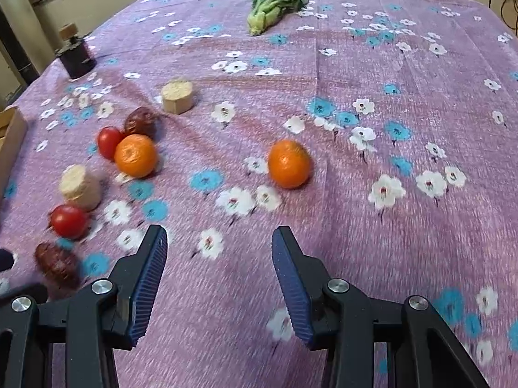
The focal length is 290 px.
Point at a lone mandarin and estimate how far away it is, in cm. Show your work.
Position in the image: (289, 163)
Opposite edges: (289, 138), (289, 189)
Span in pixels = 189 - 138 = 51 px
True span ≈ 3.4 cm
Depth = focal length * true span / span in pixels = 290 * 3.4 / 51 = 19.3 cm
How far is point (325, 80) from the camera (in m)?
0.264
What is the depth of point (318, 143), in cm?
21.0
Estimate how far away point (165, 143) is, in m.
0.257
